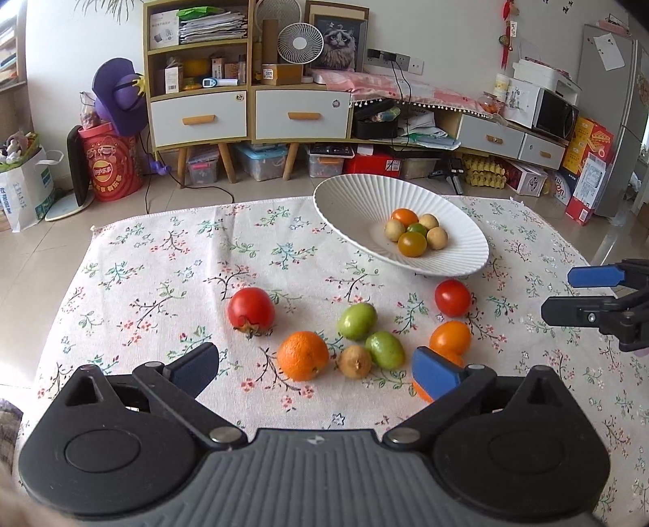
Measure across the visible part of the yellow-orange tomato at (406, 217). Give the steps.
True span ≈ 3.1 cm
Endpoints: (393, 211), (416, 222)
Apparent span = √((416 - 393)² + (222 - 211)²) = 25 px
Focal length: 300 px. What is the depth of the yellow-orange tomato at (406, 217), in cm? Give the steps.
Distance = focal length · true span / apparent span = 300 · 3.1 / 25 = 37.2 cm
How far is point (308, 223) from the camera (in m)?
0.37
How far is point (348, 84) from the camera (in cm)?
96.1
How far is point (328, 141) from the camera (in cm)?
110.1
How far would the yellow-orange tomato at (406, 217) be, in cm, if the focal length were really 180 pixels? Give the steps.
Distance = focal length · true span / apparent span = 180 · 3.1 / 25 = 22.3 cm
